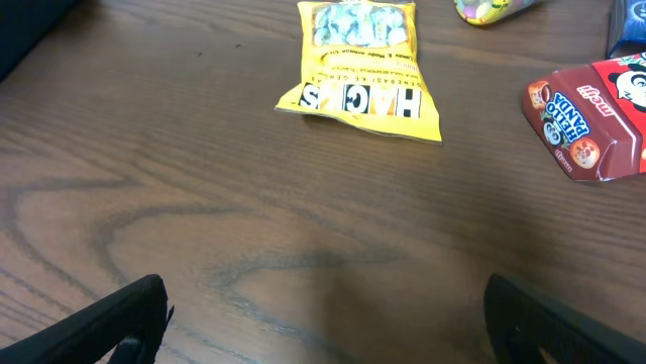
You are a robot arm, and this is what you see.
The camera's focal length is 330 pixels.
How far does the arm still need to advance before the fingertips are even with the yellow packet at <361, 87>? Looks like 6.4 inches.
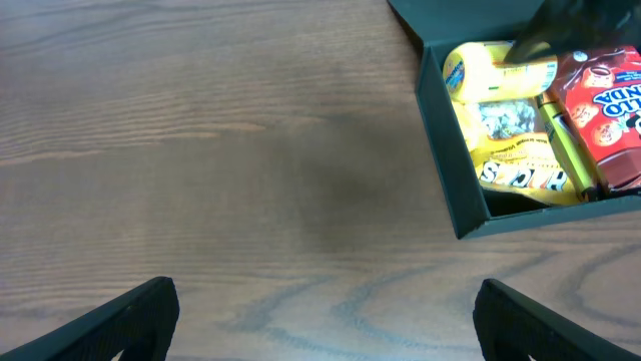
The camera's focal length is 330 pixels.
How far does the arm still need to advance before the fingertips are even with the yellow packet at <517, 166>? Looks like 8.3 inches.
